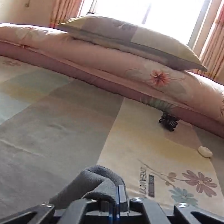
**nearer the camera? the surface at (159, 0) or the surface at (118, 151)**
surface at (118, 151)

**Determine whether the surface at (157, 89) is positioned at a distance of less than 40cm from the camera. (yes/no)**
No.

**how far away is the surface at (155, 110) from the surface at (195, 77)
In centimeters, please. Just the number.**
26.3

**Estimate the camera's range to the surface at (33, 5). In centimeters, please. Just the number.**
221.2

